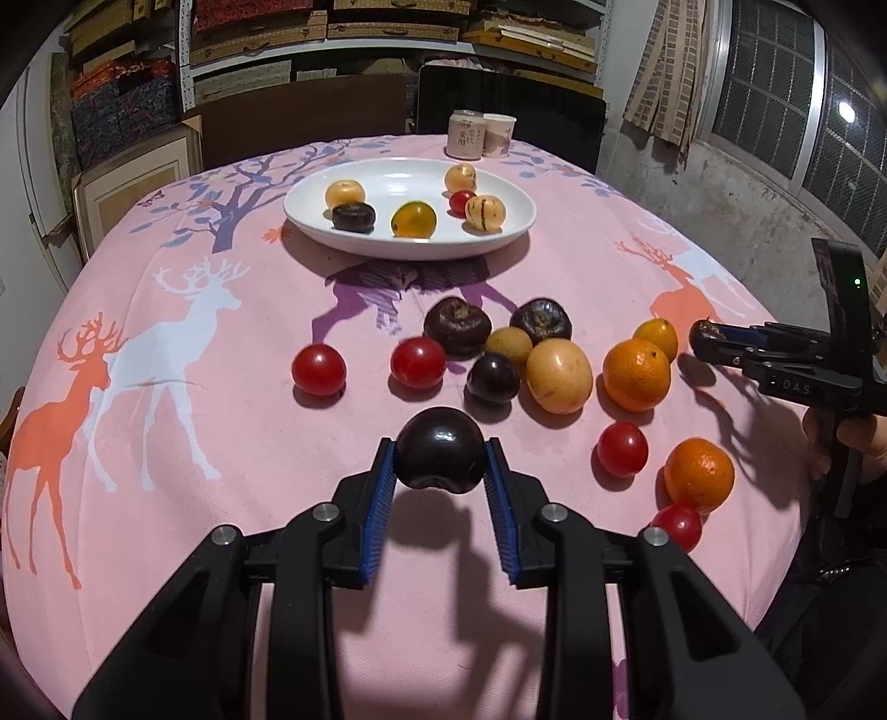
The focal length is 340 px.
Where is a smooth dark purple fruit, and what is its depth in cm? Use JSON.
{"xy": [438, 448], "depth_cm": 10.7}
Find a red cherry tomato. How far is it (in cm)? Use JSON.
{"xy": [319, 368], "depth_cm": 17.2}
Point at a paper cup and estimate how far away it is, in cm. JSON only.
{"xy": [500, 126], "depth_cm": 50.2}
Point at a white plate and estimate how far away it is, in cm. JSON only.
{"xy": [392, 181], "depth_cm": 38.7}
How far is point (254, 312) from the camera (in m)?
0.227
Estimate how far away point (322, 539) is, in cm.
7.0
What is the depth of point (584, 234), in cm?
36.1
